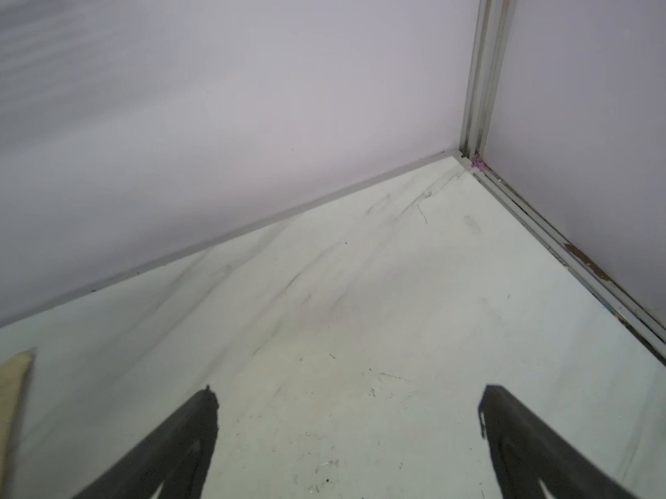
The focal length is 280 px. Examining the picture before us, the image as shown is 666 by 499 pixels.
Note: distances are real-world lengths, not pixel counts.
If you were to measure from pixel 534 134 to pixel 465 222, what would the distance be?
0.444 feet

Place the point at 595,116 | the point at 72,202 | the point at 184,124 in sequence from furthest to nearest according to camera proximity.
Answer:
1. the point at 72,202
2. the point at 184,124
3. the point at 595,116

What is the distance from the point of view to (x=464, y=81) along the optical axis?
1.405 ft

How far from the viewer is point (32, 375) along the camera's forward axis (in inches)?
14.85

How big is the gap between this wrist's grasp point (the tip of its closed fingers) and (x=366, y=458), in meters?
0.201

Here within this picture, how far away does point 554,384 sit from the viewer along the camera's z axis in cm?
25.2

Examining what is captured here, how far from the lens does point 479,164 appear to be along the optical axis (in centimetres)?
46.3

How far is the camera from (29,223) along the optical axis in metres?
0.393

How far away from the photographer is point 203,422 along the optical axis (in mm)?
93

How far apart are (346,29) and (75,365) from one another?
51.9 cm

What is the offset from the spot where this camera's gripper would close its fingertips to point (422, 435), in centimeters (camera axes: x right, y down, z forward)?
(7.7, 10.8, 15.7)

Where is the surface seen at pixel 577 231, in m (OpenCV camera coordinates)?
(0.316, -0.022, 0.345)

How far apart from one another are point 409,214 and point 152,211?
38.1 cm

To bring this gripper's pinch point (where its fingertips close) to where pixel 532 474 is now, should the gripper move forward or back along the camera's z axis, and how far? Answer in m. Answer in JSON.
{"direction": "back", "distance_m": 0.024}

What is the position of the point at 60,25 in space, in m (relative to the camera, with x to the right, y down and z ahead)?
(-0.258, -0.199, 0.275)

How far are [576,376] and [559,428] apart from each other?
5.0cm

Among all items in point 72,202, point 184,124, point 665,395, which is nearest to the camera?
point 665,395

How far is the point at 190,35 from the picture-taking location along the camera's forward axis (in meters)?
0.304

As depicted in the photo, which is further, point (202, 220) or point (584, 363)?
point (202, 220)

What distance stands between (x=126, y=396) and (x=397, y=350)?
0.312m

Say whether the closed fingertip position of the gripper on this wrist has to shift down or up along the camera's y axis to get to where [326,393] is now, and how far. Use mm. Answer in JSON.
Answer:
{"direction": "down", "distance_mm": 89}

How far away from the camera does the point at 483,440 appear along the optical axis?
240 mm

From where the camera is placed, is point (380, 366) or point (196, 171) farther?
point (196, 171)

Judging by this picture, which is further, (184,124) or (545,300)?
(184,124)

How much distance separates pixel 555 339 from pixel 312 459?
0.856 feet

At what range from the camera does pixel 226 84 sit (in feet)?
1.128

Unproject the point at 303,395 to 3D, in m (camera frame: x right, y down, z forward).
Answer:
(-0.030, 0.141, 0.295)
